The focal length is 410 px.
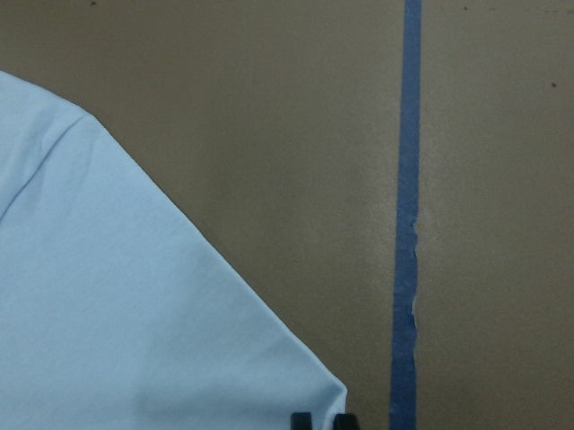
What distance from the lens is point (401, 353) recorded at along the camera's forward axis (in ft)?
0.563

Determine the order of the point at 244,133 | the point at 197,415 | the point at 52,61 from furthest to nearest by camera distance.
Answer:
the point at 52,61
the point at 244,133
the point at 197,415

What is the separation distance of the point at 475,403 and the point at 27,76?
1.000 ft

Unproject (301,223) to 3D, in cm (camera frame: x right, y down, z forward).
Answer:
(0.7, 0.5, 20.1)

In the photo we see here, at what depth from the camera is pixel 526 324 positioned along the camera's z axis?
0.566 feet

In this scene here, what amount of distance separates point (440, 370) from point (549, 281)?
6.3 cm

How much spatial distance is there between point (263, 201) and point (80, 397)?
118mm

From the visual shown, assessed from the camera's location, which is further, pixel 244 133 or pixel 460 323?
pixel 244 133

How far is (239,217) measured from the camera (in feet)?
0.675

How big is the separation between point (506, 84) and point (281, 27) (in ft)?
0.450

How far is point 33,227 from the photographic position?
0.212 m

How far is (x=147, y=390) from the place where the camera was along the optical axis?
6.83 inches

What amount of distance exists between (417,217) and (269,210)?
7.1 cm

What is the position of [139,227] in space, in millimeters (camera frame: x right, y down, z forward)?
(-74, 7, 207)

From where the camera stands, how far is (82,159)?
0.228 metres

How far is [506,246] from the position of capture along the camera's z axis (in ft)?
0.616

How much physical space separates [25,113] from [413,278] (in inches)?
9.36

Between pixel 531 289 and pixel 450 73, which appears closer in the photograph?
pixel 531 289

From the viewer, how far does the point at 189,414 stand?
0.551 feet

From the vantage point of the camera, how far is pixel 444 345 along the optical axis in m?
0.171

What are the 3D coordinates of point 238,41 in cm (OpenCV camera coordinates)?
(-3.1, -10.8, 26.0)

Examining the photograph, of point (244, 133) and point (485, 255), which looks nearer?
point (485, 255)

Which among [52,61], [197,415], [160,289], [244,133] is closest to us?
[197,415]
